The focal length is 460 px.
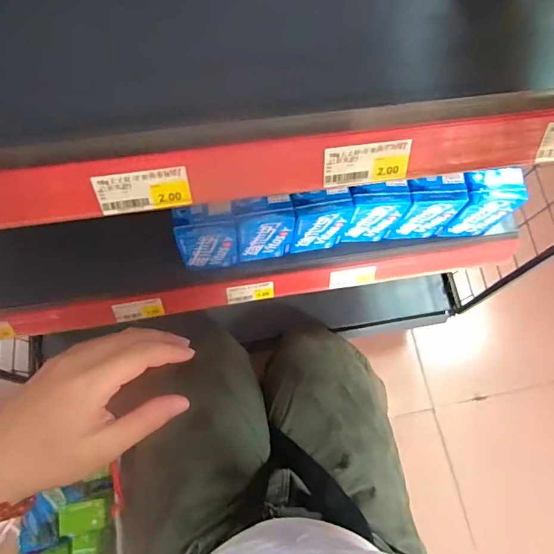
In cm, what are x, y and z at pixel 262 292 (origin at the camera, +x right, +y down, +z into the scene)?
(-1.9, 2.1, 60.1)

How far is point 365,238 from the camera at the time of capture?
590 millimetres

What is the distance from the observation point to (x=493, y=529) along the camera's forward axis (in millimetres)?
876

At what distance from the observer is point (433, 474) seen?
952mm

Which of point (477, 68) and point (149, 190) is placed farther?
point (477, 68)

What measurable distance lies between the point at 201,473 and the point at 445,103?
1.618 feet

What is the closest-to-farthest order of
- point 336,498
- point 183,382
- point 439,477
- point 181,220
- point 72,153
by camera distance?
point 72,153 < point 181,220 < point 336,498 < point 183,382 < point 439,477

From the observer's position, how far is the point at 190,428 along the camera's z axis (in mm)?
596

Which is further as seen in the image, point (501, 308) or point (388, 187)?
point (501, 308)

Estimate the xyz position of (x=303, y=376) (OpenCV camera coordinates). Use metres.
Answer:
(0.039, 0.148, 0.685)

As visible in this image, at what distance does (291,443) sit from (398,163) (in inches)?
17.62

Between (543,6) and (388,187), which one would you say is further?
(388,187)

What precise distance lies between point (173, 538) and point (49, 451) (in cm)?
33.8

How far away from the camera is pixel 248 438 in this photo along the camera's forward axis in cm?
63.2

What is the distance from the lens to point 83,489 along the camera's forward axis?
0.773m

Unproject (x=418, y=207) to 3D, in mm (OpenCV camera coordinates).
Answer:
(159, -79, 519)

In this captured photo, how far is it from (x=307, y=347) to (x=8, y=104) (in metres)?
0.508

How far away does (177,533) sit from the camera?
0.532 m

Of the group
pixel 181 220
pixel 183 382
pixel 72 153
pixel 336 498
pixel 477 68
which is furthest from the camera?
pixel 183 382

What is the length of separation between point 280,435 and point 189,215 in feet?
1.156

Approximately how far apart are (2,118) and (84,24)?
0.446 feet

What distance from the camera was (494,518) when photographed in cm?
88.1

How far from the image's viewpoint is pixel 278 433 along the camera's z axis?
66.7 cm
